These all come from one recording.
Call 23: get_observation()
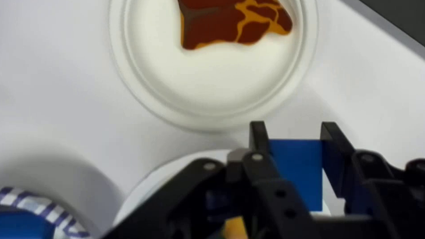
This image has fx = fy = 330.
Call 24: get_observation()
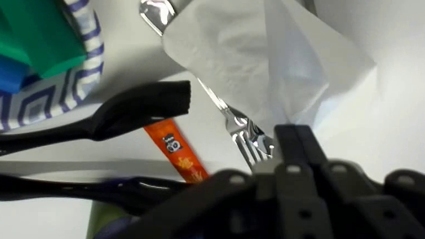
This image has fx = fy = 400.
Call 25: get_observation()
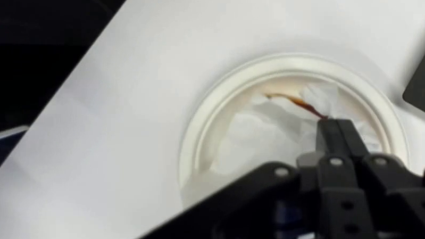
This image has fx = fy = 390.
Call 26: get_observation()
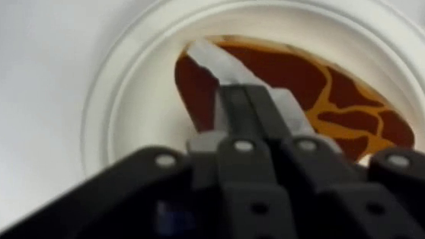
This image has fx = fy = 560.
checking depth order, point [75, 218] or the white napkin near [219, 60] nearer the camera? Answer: point [75, 218]
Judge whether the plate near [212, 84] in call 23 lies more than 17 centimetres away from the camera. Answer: yes
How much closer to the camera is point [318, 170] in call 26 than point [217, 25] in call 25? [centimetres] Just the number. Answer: 13.6
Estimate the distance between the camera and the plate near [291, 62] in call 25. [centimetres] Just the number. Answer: 25.7
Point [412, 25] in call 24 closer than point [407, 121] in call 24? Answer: yes
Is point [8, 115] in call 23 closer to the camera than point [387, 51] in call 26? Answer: no
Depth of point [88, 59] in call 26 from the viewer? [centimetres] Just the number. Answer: 23.9
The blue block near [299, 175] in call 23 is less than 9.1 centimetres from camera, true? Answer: no
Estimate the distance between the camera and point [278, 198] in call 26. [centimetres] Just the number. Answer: 10.5
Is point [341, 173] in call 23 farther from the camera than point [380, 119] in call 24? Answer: no
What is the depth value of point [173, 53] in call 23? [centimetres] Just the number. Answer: 25.7
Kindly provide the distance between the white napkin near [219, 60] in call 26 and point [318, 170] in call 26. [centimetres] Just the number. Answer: 10.1
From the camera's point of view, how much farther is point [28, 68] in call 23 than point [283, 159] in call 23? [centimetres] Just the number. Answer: 9.4
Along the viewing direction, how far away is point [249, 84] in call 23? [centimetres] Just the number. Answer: 26.1
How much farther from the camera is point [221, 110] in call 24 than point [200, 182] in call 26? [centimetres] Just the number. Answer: 20.1
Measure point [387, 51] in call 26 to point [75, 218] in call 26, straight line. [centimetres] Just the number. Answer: 16.8
